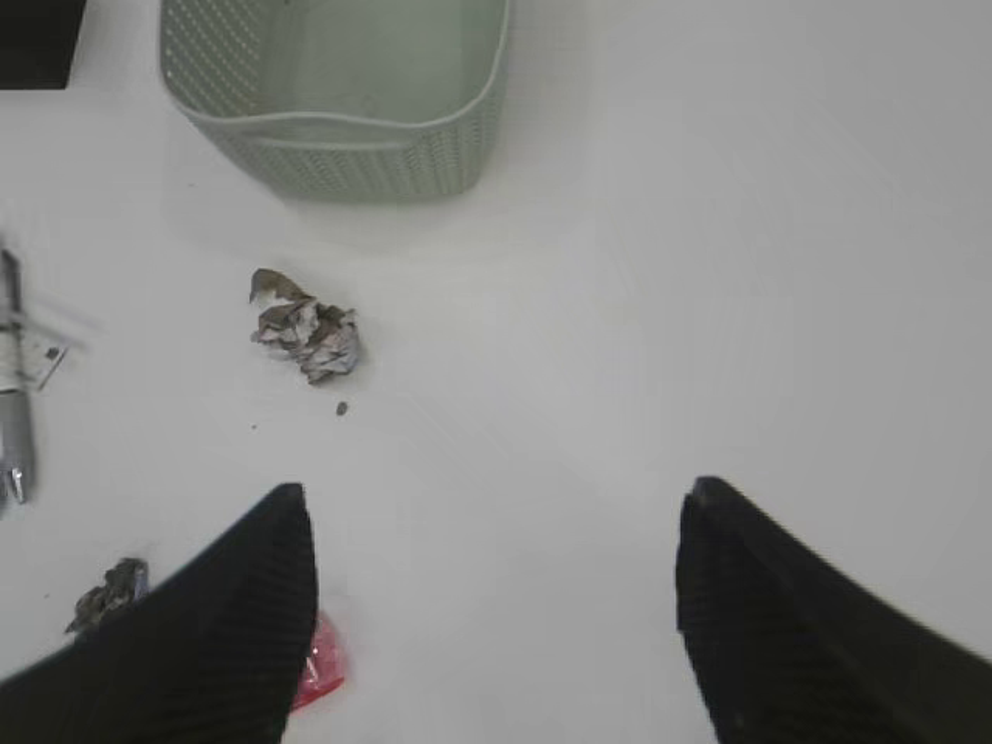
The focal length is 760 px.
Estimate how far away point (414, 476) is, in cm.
36.1
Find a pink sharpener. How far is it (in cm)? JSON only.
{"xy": [318, 679], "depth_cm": 32.1}
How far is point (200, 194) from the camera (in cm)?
41.3
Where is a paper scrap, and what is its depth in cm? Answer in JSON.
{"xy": [306, 332], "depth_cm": 36.8}
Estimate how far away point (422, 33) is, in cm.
43.7
